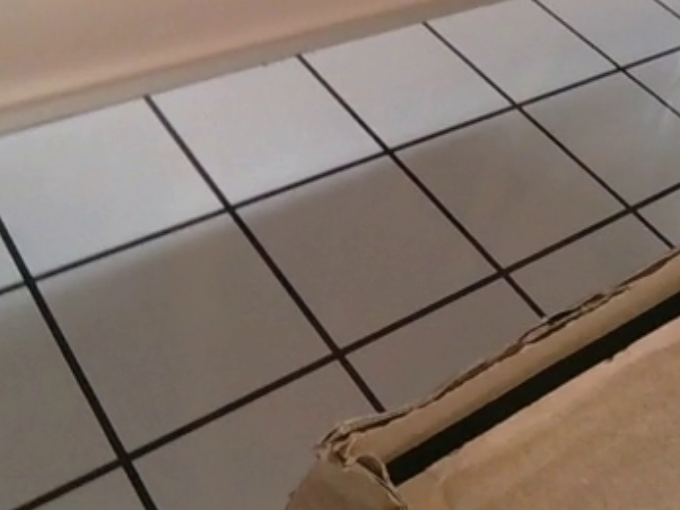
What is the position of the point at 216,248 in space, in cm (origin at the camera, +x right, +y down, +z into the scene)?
(-5.9, -0.3, 37.7)

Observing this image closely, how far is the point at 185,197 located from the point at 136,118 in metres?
0.065

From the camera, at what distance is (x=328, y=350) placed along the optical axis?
13.59 inches

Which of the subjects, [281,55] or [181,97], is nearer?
[181,97]

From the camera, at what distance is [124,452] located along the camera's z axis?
0.303 m

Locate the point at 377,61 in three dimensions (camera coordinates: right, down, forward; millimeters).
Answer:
(24, -122, 494)

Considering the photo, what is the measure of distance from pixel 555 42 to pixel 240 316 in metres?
0.321

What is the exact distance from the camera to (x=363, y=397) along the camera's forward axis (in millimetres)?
332

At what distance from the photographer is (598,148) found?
46.4cm

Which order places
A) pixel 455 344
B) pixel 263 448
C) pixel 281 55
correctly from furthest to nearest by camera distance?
pixel 281 55, pixel 455 344, pixel 263 448

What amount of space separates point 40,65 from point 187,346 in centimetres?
19.8

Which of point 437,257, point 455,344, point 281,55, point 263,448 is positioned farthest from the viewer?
point 281,55

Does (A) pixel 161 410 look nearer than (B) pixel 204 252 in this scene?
Yes

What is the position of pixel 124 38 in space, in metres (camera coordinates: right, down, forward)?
(-0.122, -0.123, 0.453)

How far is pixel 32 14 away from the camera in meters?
0.417

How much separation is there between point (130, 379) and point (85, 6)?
0.716 ft

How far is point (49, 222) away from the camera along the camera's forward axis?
1.231 feet

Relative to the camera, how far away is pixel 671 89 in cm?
51.6

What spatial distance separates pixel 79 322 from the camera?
0.340m

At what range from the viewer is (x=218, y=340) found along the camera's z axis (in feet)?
1.122

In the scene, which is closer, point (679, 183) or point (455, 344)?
point (455, 344)

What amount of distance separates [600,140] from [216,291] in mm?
257

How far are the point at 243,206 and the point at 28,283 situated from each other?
10.7 centimetres
